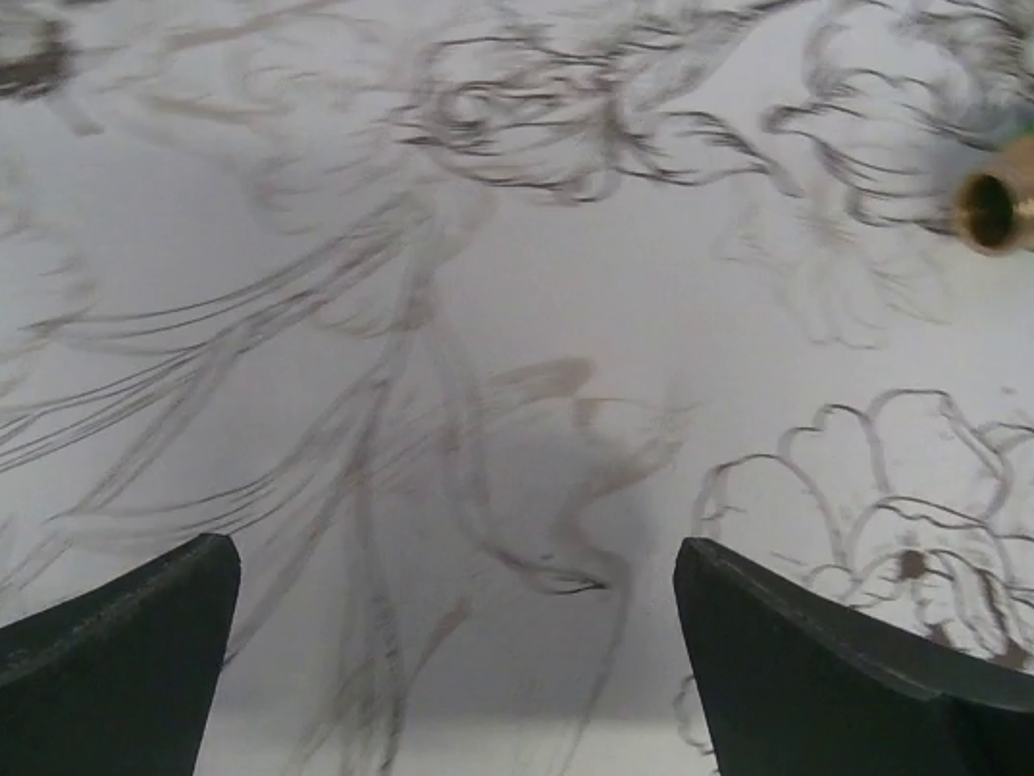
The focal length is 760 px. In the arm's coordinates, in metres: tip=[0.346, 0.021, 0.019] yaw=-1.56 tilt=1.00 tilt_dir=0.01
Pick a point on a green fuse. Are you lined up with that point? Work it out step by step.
Green fuse: at (1015, 203)
Where the gripper would land if lowered straight down: (435, 552)
Offset right in the picture ~ 0.118 m
Offset up in the picture ~ 0.070 m
Picture right, in the arm's axes = (cos(yaw), sin(yaw)) = (cos(-1.56), sin(-1.56)) = (0.011, -1.000)
Picture up, in the arm's axes = (-sin(yaw), cos(yaw)) = (1.000, 0.011)
Move = offset right * picture right + offset up * picture up = 0.118 * (0.011, -1.000) + 0.070 * (1.000, 0.011) = (0.071, -0.117) m
Goal = tip + move = (0.346, 0.021) + (0.071, -0.117) = (0.417, -0.096) m
Length of the move = sqrt(0.071**2 + (-0.117)**2) = 0.137 m
Lined up (within 0.02 m)? 0.137 >= 0.02, so no
